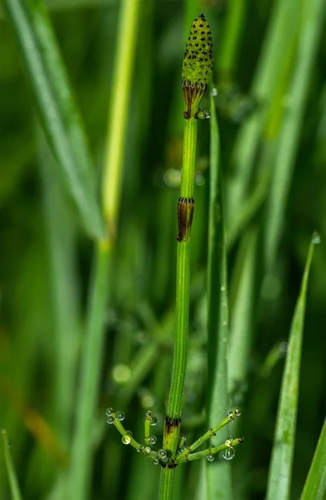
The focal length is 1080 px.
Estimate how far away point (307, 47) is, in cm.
35.6
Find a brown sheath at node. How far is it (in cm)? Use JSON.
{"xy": [184, 217], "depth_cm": 22.9}
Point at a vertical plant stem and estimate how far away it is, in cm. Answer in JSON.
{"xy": [186, 211], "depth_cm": 22.8}
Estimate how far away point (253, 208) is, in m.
0.35
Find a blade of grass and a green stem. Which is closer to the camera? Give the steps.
Blade of grass: pixel (216, 320), depth ≈ 26.3 cm
Green stem: pixel (182, 280), depth ≈ 22.6 cm
Compare the depths: 22.6 < 26.3
Closer to the camera: green stem
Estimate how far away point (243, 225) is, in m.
0.35
